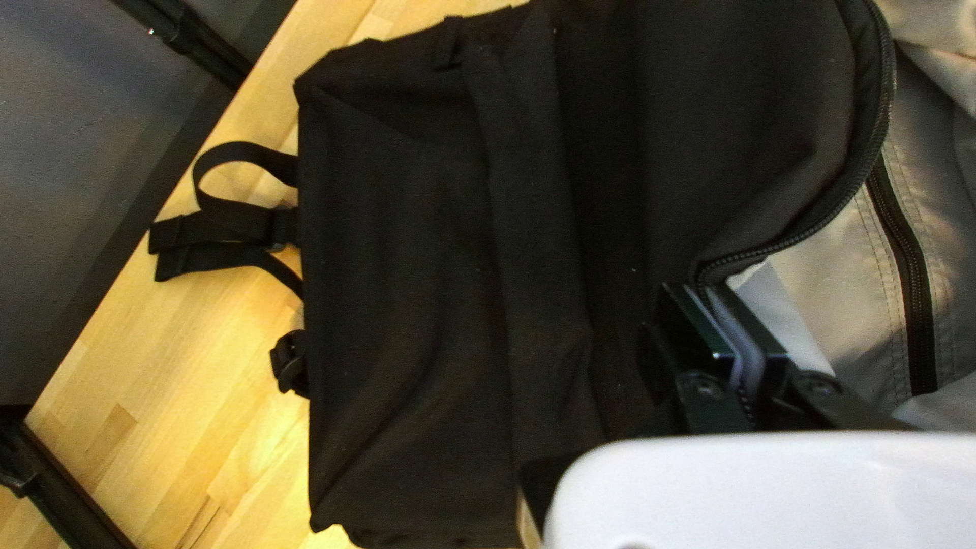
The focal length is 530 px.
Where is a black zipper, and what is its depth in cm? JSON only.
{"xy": [906, 248], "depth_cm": 28.1}
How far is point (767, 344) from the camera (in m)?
0.123
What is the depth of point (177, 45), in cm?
53.0
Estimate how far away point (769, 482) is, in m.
0.074
